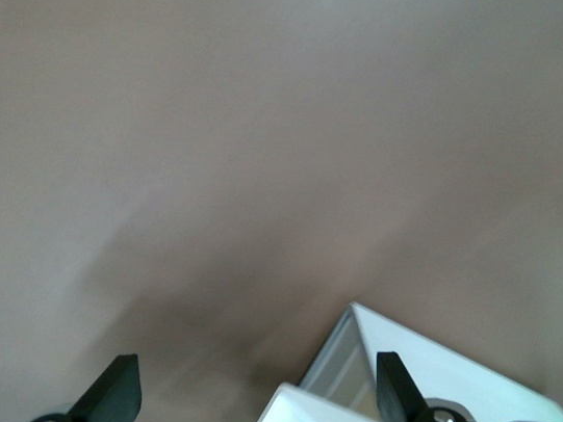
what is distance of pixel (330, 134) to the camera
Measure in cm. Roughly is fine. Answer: 50 centimetres
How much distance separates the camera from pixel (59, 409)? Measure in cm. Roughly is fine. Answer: 62 centimetres
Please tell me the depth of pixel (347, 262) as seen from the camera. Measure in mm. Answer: 544 millimetres
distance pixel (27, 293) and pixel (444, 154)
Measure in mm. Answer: 599 millimetres
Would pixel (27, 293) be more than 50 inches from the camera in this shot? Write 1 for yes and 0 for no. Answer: 0
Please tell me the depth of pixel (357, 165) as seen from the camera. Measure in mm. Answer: 508 millimetres
